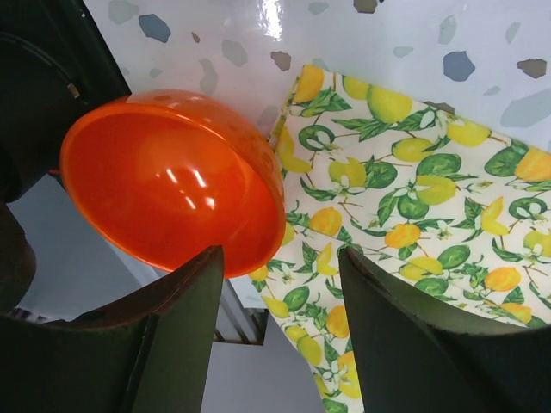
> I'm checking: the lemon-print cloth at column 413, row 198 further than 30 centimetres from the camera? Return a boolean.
false
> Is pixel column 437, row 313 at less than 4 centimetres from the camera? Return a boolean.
false
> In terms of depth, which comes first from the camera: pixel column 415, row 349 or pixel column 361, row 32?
pixel column 415, row 349
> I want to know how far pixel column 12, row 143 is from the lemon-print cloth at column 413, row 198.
20.8 centimetres
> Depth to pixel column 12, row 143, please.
14.5 centimetres
